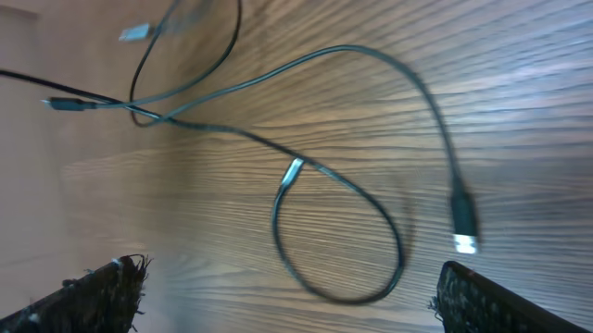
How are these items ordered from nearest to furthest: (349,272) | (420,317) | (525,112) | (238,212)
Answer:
(525,112)
(420,317)
(349,272)
(238,212)

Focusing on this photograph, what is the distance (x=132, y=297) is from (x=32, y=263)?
3.159 ft

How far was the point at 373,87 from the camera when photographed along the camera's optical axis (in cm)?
22.8

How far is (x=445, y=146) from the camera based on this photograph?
201mm

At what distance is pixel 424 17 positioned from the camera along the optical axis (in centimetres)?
20.0

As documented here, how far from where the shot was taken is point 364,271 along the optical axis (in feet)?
0.828

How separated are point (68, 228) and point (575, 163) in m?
1.034

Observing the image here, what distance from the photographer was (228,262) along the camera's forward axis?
1.222 ft

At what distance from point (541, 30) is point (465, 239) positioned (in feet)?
0.418

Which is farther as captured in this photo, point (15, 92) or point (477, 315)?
point (15, 92)

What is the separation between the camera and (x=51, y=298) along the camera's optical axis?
66 mm

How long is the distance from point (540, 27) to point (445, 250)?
14.6cm

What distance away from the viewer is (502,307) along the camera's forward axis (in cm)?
6.6

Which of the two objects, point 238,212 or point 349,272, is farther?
point 238,212

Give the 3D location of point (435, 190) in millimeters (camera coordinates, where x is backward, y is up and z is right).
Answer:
(-209, -18, 99)

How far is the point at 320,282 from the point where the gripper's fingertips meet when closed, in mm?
206

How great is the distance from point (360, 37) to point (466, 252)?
0.171 meters

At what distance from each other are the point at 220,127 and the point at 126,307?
0.281 meters

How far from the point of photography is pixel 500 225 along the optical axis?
18.7 centimetres

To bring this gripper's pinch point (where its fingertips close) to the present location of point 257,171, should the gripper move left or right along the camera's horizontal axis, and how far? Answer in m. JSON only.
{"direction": "left", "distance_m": 0.039}

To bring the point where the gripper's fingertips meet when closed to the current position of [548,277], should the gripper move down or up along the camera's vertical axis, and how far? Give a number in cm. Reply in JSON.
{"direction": "down", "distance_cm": 3.2}

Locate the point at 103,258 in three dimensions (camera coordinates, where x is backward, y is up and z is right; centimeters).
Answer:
(-67.0, -21.1, -42.8)

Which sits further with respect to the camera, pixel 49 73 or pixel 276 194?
pixel 49 73

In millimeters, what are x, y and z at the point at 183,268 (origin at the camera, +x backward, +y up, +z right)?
(-446, -155, -163)

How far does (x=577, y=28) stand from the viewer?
155 millimetres

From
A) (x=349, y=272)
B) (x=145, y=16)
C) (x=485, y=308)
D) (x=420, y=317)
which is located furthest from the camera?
(x=145, y=16)

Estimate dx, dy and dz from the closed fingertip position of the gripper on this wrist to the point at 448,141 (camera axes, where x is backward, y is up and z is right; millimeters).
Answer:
(-105, 50, 104)
